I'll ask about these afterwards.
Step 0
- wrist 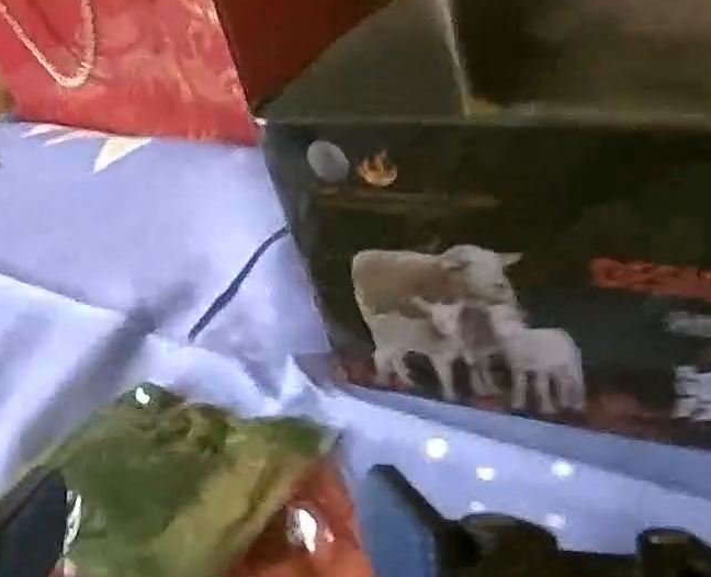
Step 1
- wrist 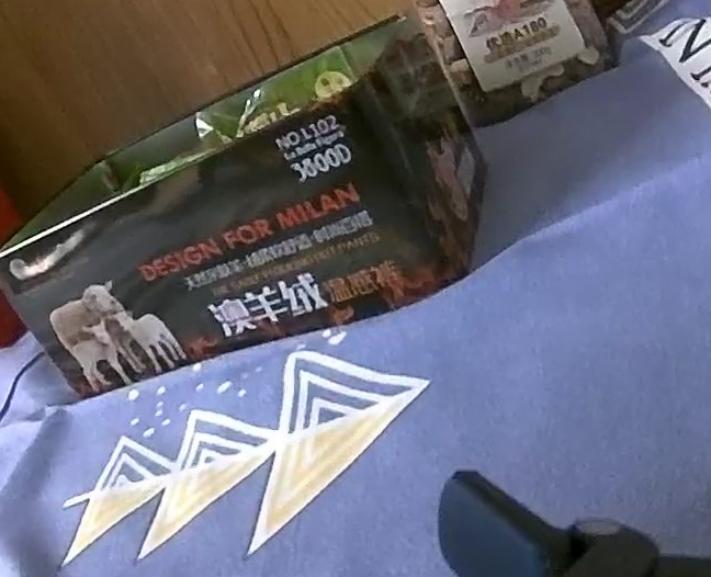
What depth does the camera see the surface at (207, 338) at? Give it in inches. 13.2 inches
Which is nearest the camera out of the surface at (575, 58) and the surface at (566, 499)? the surface at (566, 499)
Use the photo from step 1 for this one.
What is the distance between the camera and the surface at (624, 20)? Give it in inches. 17.7 inches
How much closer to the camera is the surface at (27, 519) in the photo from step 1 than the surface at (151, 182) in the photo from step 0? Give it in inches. 2.8 inches
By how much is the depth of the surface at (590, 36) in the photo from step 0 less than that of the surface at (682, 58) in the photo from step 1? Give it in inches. 4.4 inches
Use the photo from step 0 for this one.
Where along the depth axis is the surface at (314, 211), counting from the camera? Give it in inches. 7.8 inches
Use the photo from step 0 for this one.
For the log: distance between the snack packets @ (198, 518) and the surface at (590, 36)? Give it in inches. 7.5 inches
